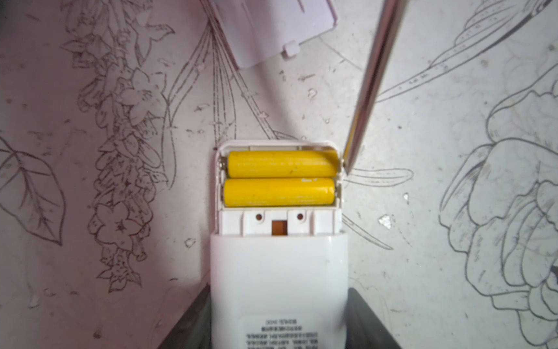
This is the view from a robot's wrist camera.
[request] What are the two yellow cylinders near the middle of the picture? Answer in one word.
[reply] Batteries
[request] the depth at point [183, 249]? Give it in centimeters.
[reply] 10 centimeters.
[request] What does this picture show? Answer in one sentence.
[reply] A white handheld device with its battery compartment open lies on a pale surface decorated with flower and leaf line drawings.
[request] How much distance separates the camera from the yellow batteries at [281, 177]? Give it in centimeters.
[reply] 9 centimeters.
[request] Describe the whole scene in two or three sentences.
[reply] A white device is seen from the back, with its cover off and two yellow batteries side by side inside. A loose pale cover lies above it, and a thin stick-like object reaches down from the top toward the battery compartment. The surface underneath is pale and printed with outlines of flowers and leaves.
